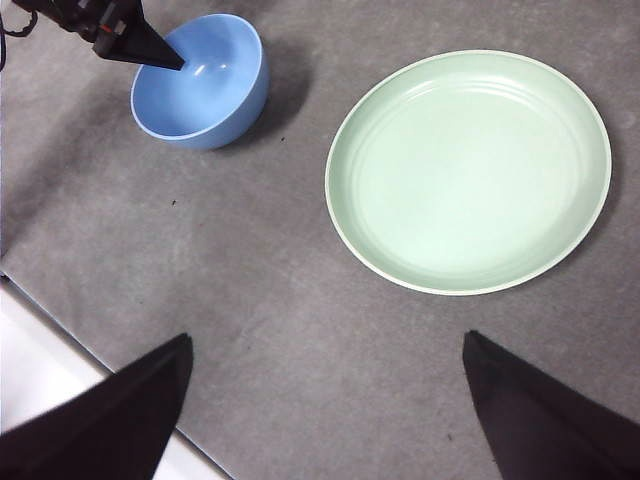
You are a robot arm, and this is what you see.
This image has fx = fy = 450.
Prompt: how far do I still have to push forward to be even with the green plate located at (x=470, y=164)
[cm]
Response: 24.4 cm

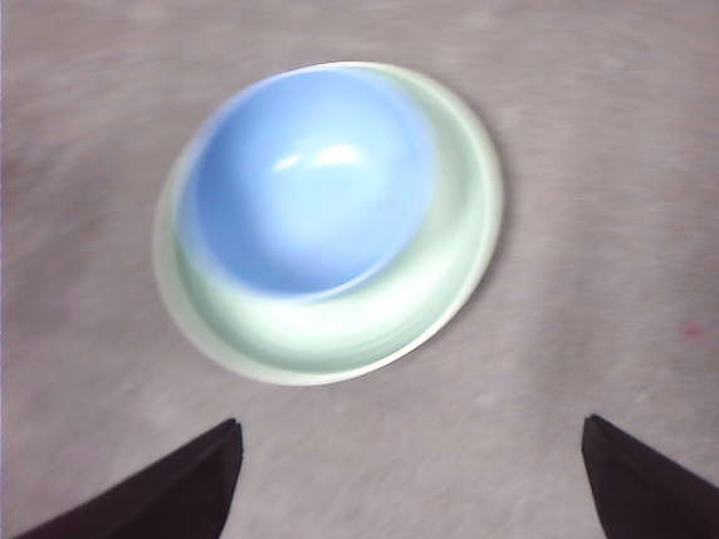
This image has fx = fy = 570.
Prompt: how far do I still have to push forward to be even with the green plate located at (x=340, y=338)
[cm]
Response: 19.4 cm

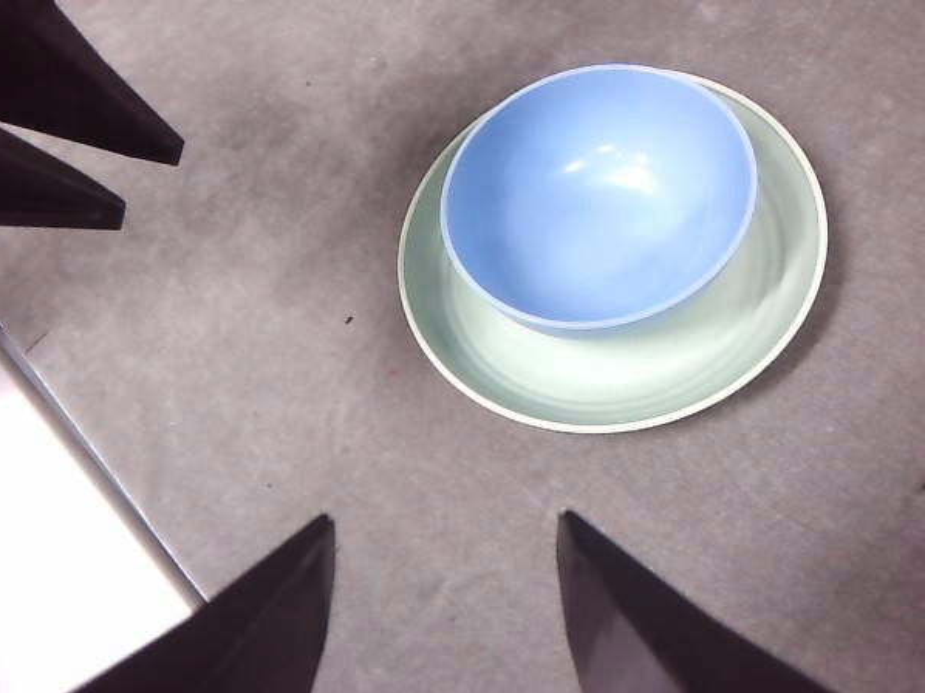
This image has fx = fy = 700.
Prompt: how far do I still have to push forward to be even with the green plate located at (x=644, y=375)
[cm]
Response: 19.7 cm

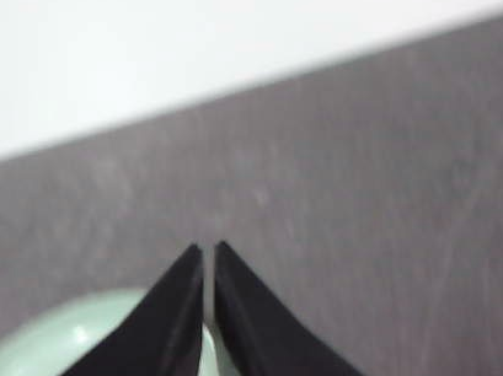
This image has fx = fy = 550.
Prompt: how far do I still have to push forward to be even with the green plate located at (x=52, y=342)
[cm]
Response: 22.4 cm

